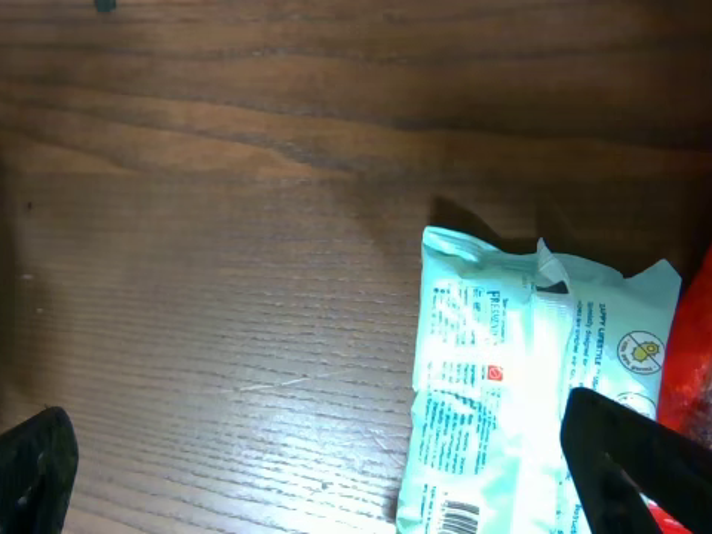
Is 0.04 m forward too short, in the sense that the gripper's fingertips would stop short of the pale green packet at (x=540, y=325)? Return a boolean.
true

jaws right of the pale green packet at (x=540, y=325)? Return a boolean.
false

